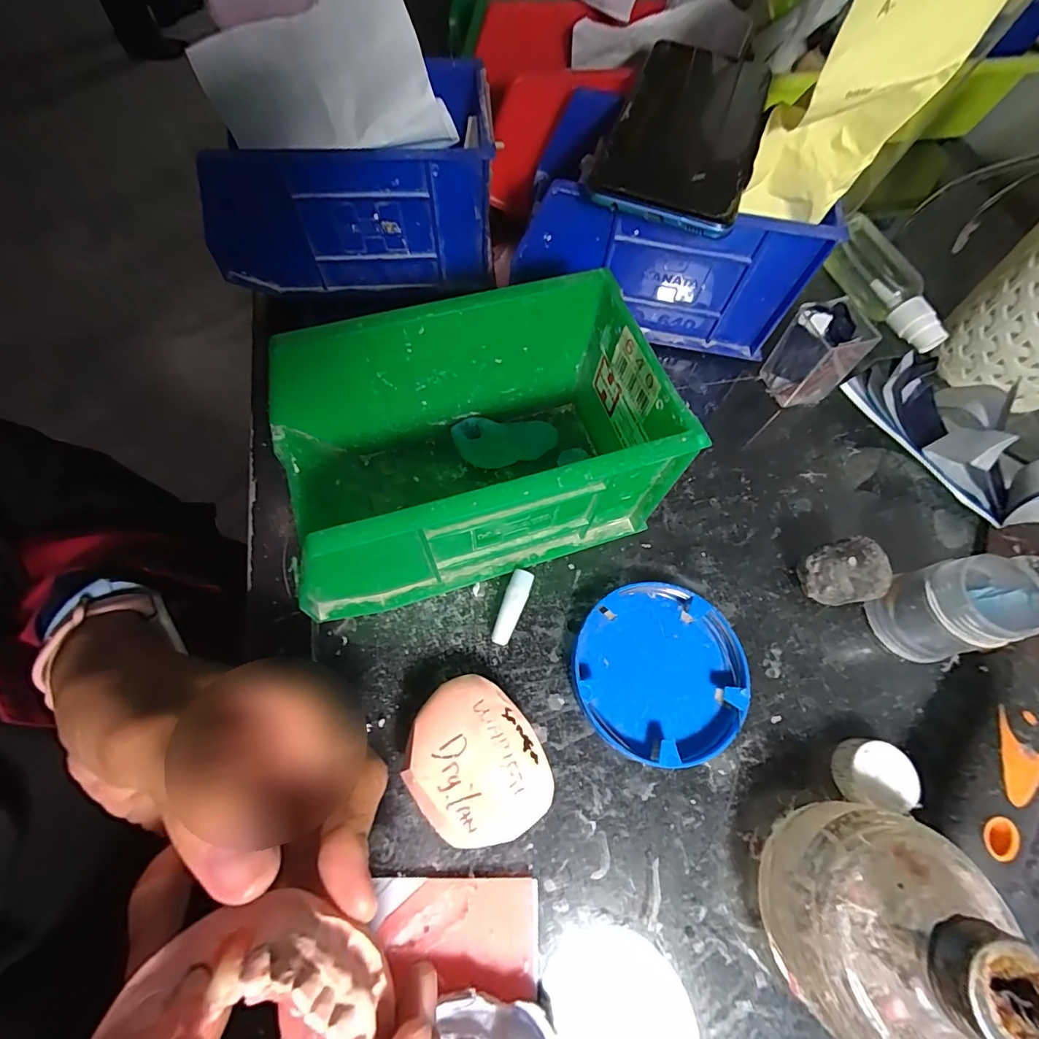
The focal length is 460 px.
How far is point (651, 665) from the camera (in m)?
0.213
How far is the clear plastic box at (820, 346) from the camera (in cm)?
27.6
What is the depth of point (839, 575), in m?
0.220
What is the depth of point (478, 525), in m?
0.173
